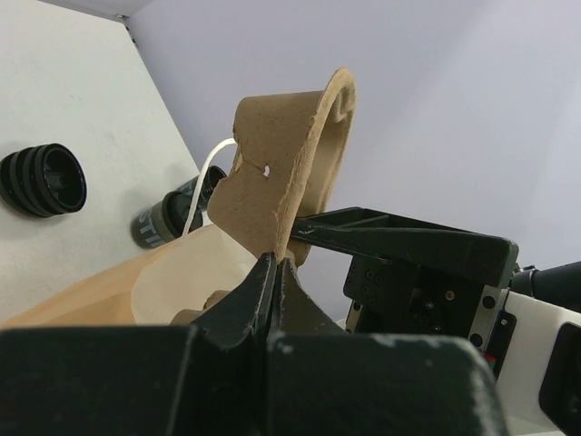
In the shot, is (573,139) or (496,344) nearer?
(496,344)

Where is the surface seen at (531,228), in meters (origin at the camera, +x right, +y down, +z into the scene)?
(0.567, 0.015, 0.824)

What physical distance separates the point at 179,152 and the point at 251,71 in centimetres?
25.9

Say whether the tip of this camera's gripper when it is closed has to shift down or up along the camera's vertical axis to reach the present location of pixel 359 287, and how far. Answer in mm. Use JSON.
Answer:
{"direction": "down", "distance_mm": 24}

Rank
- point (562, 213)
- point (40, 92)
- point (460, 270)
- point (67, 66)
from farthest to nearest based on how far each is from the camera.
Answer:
point (562, 213) > point (67, 66) > point (40, 92) > point (460, 270)

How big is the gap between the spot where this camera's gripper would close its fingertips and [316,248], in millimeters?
830

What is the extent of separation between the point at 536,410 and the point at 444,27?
0.786 meters

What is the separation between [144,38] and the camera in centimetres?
87.3

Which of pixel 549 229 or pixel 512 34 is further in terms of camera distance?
pixel 549 229

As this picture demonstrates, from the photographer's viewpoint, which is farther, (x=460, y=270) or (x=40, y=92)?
(x=40, y=92)

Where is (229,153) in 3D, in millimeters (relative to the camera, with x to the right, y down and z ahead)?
(-155, -177, 930)

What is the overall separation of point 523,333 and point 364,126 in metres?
0.728

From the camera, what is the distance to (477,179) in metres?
0.816

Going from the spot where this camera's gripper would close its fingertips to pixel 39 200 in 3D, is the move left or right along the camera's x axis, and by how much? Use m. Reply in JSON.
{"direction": "left", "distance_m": 0.295}

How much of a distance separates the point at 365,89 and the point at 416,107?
0.397ft

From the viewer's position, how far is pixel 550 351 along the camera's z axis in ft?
0.508

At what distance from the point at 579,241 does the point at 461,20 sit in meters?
0.559

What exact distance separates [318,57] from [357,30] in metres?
0.100

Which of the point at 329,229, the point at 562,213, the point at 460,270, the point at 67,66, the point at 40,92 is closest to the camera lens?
the point at 460,270

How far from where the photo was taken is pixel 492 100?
2.488 feet

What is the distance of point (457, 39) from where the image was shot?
738 millimetres

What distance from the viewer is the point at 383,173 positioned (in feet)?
2.818

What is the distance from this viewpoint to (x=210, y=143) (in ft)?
3.045

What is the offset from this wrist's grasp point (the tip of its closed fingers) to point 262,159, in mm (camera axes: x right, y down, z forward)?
(-6, -44, 7)

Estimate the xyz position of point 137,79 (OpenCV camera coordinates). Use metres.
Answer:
(-0.335, -0.316, 0.785)

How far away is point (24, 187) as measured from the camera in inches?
16.46

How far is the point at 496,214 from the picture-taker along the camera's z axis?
0.831 meters
